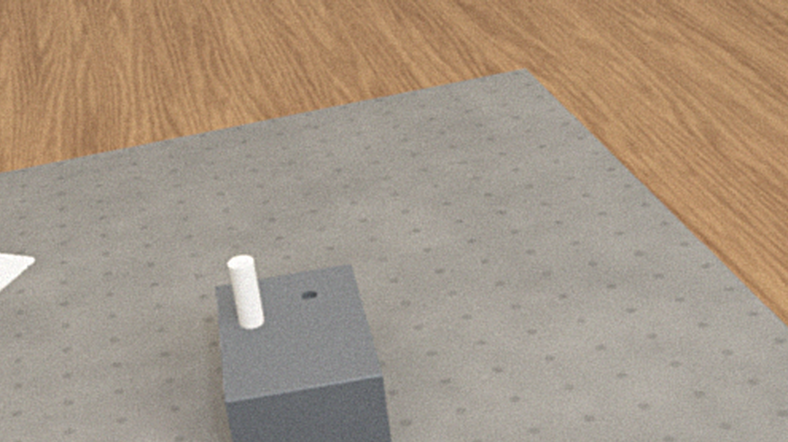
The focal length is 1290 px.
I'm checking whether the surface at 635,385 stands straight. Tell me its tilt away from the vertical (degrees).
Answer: 90
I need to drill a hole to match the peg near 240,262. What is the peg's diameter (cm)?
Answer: 1
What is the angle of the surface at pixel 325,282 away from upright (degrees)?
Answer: 90
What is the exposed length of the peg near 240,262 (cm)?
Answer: 3
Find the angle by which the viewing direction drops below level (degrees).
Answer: 27
